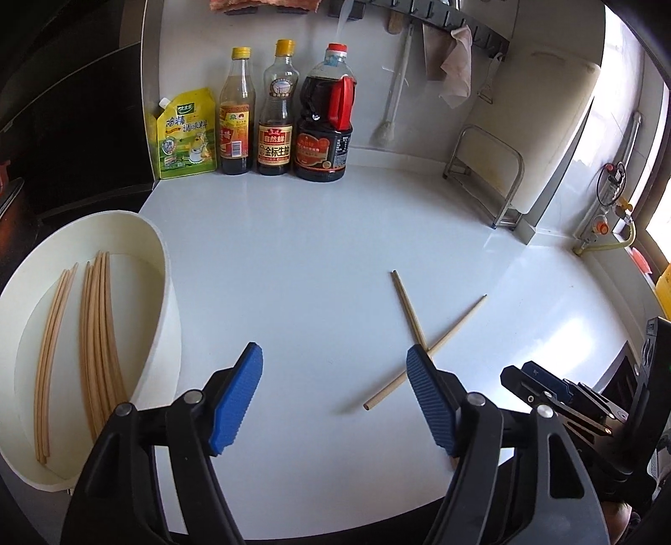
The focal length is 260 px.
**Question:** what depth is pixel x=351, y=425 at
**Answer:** approx. 18.6 centimeters

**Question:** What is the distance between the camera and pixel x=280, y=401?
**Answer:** approx. 19.1 centimeters

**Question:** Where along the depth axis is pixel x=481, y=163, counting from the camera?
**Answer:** approx. 45.6 centimeters

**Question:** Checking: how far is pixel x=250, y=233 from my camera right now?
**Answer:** approx. 32.3 centimeters

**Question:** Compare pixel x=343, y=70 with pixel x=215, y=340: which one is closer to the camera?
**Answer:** pixel x=215, y=340

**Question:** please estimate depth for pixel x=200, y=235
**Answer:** approx. 30.8 centimeters

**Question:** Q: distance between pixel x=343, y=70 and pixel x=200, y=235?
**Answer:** approx. 34.4 centimeters

